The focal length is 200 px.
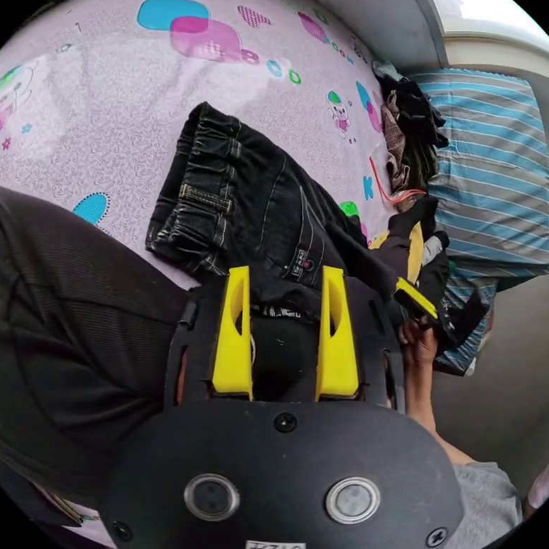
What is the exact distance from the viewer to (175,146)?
0.242 meters

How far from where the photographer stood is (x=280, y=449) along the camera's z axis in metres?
0.041

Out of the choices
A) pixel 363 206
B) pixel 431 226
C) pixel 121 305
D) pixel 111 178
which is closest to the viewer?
pixel 121 305

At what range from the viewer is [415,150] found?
28.51 inches

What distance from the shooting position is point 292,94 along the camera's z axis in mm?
363

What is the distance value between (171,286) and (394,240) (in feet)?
2.666

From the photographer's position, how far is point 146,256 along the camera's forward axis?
9.80 inches

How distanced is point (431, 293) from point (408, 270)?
0.493m

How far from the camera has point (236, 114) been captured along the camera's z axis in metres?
0.291

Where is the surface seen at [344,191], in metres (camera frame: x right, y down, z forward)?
(0.210, -0.248, 0.544)

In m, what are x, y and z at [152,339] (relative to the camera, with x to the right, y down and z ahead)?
(-0.081, 0.043, 0.114)

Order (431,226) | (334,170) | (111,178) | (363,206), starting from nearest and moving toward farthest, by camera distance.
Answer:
(111,178) → (334,170) → (363,206) → (431,226)

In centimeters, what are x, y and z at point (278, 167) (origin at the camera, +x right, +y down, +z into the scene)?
(0.7, -18.8, 32.0)

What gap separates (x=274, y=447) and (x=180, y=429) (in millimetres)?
27

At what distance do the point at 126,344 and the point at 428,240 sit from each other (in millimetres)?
1438

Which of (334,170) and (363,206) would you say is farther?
(363,206)

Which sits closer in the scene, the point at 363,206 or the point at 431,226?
the point at 363,206

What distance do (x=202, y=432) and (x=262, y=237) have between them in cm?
31.8

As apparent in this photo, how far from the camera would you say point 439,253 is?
101.9 centimetres

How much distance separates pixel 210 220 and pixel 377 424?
249mm

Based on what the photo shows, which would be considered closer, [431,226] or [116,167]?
[116,167]

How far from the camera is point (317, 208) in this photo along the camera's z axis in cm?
41.2

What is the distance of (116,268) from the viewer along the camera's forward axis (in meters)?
0.105
